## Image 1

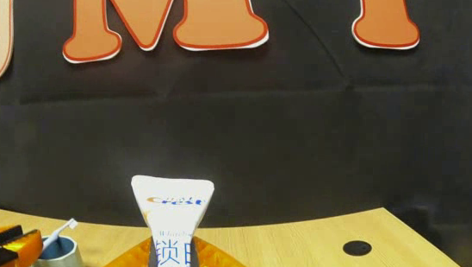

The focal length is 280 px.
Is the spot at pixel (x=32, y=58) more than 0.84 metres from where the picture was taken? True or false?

false

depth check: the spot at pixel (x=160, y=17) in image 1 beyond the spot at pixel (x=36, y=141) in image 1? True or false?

false

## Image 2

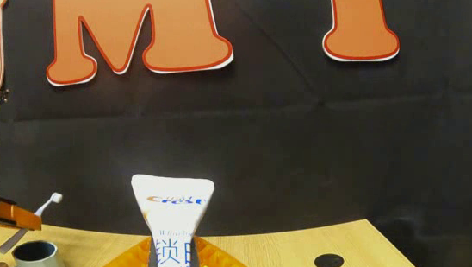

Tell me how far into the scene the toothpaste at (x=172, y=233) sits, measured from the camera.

approx. 0.133 metres

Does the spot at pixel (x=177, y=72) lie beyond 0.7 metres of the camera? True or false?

false

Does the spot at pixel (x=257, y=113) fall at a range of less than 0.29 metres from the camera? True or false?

false

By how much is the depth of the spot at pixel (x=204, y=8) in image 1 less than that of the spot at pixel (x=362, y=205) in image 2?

0.122 metres

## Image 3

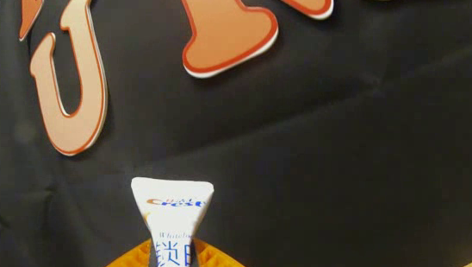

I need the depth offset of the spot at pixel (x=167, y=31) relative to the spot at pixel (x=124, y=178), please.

approx. -0.054 metres

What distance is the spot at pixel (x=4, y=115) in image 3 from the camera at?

approx. 0.531 metres

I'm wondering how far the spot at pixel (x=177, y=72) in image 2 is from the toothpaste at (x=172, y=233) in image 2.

approx. 0.339 metres

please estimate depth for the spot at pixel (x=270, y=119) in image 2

approx. 0.443 metres

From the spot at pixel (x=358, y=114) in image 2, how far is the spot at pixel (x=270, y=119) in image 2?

approx. 0.155 metres

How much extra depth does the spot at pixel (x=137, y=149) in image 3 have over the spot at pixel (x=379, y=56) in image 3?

approx. 0.129 metres

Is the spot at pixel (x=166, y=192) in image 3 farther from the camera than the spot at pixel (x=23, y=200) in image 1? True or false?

false

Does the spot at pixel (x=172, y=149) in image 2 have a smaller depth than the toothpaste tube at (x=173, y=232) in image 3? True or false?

false

